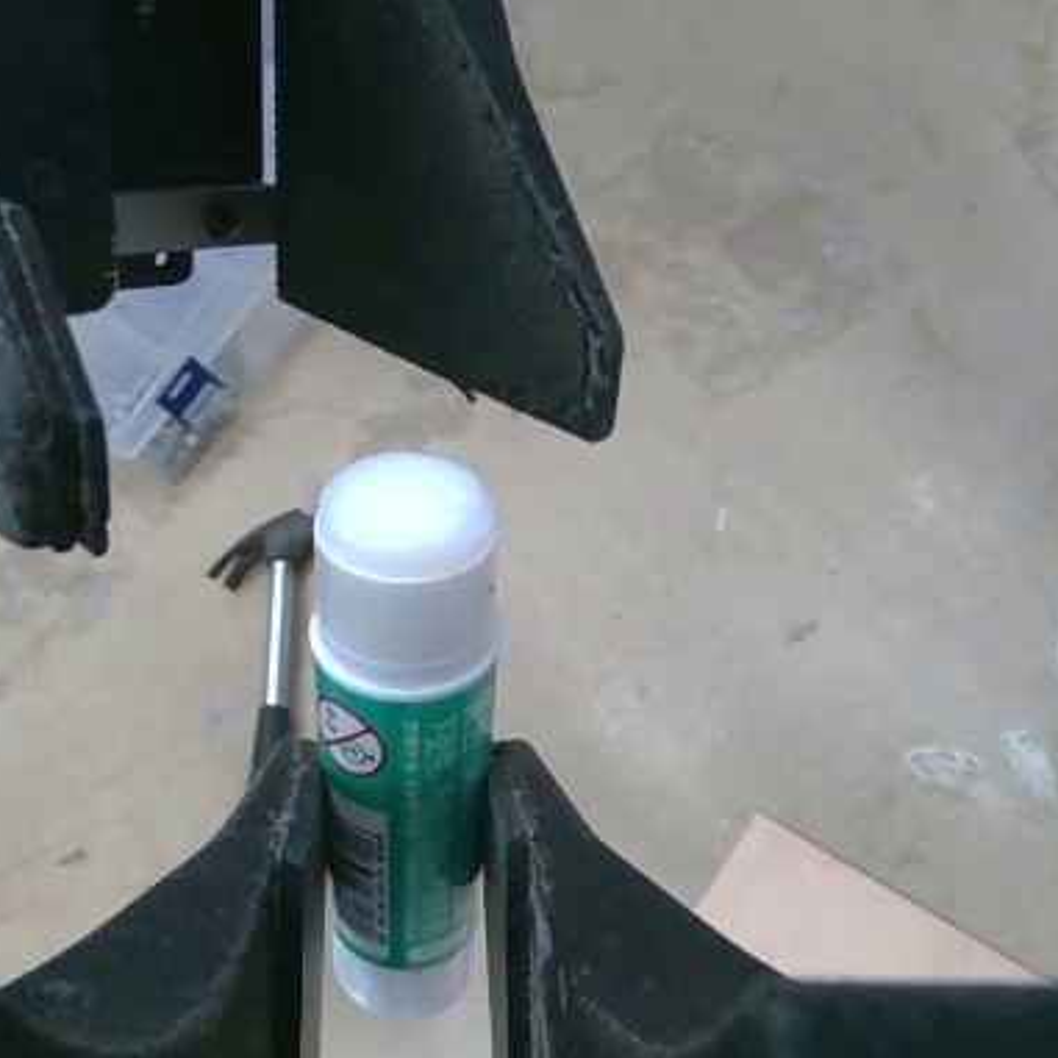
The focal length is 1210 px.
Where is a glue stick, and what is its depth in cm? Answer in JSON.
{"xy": [404, 626], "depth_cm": 11.2}
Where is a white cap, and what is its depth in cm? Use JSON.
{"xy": [404, 506], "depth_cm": 11.3}
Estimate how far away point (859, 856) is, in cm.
34.3
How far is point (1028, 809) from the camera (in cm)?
32.6
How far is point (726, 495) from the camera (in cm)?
41.5
